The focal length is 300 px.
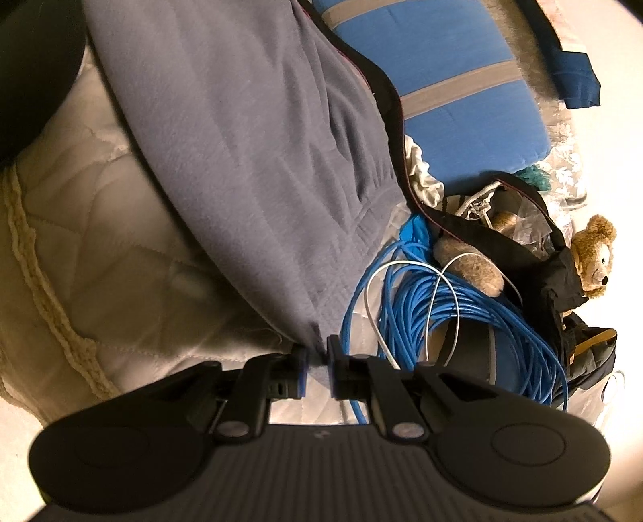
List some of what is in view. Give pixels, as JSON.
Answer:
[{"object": "blue cable coil", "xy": [465, 312]}, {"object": "teddy bear", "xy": [595, 253]}]

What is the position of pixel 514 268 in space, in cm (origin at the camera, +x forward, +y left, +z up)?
(41.5, -32.0, 0.6)

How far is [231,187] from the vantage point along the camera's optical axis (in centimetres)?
13.1

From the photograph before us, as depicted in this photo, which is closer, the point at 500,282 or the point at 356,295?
the point at 356,295

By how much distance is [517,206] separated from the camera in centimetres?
45.4

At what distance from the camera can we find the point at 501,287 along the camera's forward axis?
1.297 feet

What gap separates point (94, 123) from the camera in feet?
0.327

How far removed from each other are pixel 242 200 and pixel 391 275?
239 mm

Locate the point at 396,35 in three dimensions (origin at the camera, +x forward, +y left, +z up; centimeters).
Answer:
(38.9, -13.6, 41.6)

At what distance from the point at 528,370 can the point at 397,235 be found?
0.875ft

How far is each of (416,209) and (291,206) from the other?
0.323 m

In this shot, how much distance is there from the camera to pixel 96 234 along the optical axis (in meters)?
0.103

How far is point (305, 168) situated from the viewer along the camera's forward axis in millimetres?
212

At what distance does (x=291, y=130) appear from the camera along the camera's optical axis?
0.691 ft

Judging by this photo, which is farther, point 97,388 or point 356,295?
point 356,295

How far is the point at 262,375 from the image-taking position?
0.273 feet

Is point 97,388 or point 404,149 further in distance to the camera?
point 404,149

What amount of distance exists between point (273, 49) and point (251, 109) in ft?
0.261
